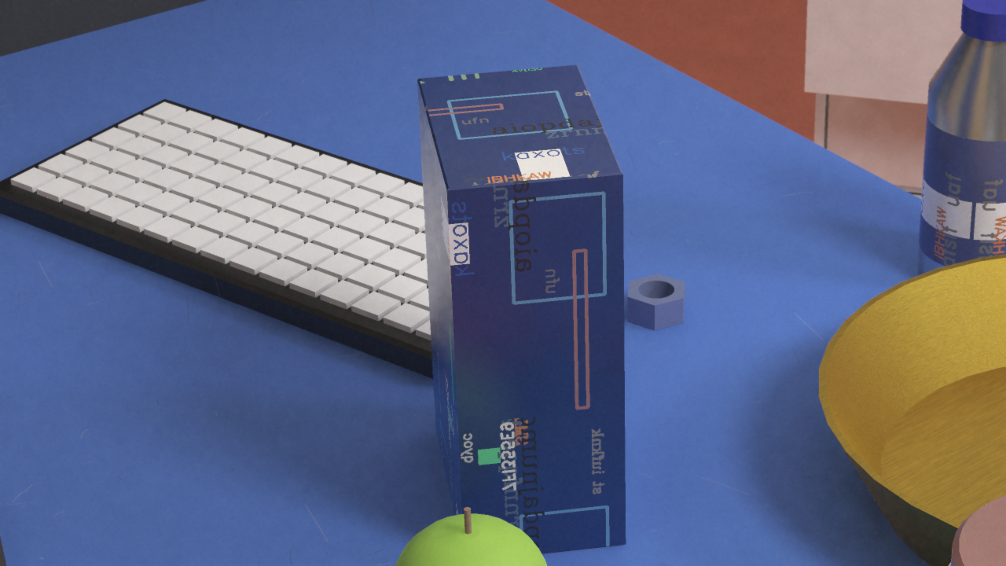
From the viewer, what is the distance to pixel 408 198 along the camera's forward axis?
1.185 metres

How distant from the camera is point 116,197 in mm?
1195

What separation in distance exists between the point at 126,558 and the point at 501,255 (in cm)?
20.6

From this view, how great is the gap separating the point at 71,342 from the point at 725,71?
227.1 cm

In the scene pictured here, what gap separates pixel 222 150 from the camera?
48.76 inches

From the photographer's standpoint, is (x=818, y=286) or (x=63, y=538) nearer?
(x=63, y=538)

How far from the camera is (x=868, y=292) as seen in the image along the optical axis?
1124 millimetres

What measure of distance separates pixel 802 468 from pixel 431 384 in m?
0.174

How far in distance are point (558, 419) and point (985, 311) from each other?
236mm

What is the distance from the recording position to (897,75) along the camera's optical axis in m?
2.368

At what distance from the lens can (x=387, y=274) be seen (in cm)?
111.8

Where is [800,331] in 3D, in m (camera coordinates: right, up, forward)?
(0.136, -0.022, 1.094)

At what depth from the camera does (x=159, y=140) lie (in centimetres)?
125.3

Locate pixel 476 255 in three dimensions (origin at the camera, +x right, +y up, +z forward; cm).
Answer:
(-1.0, 1.0, 88.0)

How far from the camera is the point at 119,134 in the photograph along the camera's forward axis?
1259 mm

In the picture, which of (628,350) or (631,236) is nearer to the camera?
(628,350)

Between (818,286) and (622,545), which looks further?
(818,286)
